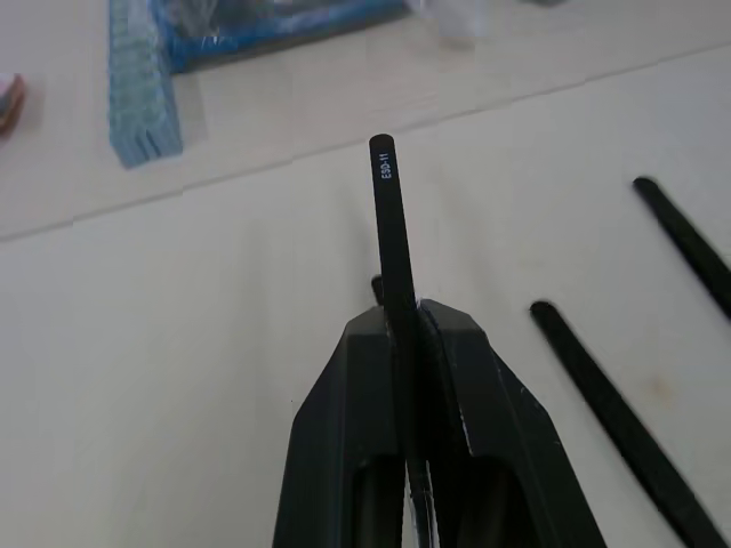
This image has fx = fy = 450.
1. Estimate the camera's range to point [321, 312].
15.1 cm
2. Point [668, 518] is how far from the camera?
10.4 cm
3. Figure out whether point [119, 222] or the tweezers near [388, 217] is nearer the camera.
the tweezers near [388, 217]
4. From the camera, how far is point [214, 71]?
27.8 cm
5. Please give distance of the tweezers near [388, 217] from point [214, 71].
23.1 cm
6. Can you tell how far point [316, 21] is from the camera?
26.2 cm
